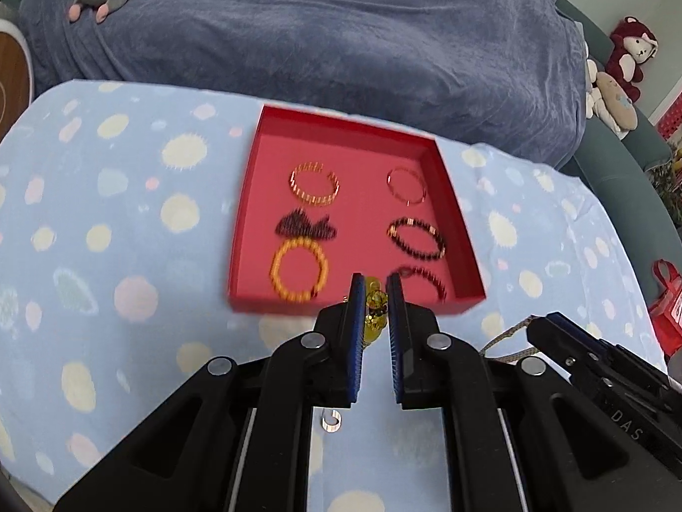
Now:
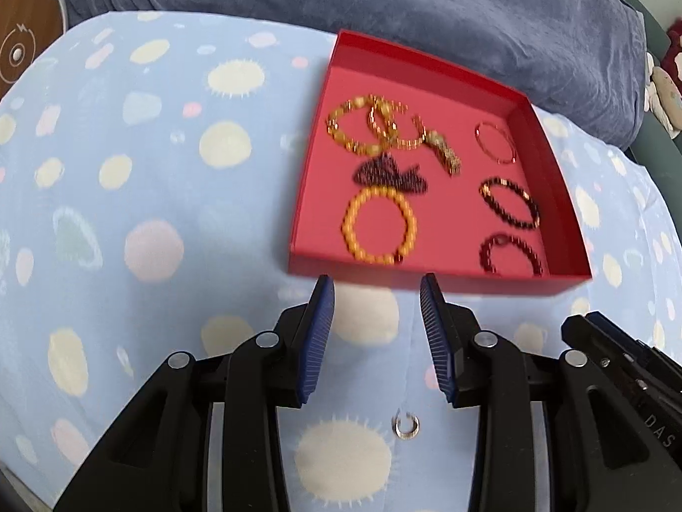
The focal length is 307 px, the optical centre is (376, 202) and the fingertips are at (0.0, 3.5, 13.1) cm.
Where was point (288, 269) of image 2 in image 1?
[232, 307]
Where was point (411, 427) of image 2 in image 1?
[335, 421]
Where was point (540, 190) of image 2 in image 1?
[445, 223]
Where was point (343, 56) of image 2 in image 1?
[268, 126]
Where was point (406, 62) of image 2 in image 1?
[323, 125]
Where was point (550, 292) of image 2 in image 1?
[458, 311]
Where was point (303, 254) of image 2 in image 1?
[242, 295]
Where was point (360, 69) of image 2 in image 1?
[284, 135]
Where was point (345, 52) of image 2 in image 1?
[269, 123]
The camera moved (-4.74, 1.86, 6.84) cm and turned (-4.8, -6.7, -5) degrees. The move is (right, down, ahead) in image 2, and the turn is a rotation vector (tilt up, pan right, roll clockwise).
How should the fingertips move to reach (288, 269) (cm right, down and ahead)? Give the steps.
In image 1: (232, 307)
Lens distortion: too large to triangulate
Depth by eye ≈ 18.1 cm
Right of the camera ≈ -5.4 cm
Down from the camera ≈ 4.2 cm
From the fingertips = (right, down, depth) - fingertips = (-5.4, 4.2, 18.1) - (0.0, 3.5, 13.1) = (-5.4, 0.7, 5.0) cm
If I closed now, would that point be between the fingertips? no
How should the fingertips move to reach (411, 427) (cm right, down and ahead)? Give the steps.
In image 1: (335, 421)
Lens distortion: too large to triangulate
Depth by eye ≈ 15.9 cm
Right of the camera ≈ 2.3 cm
Down from the camera ≈ 14.6 cm
From the fingertips = (right, down, depth) - fingertips = (2.3, 14.6, 15.9) - (0.0, 3.5, 13.1) = (2.3, 11.1, 2.8) cm
If I closed now, would that point be between the fingertips? no
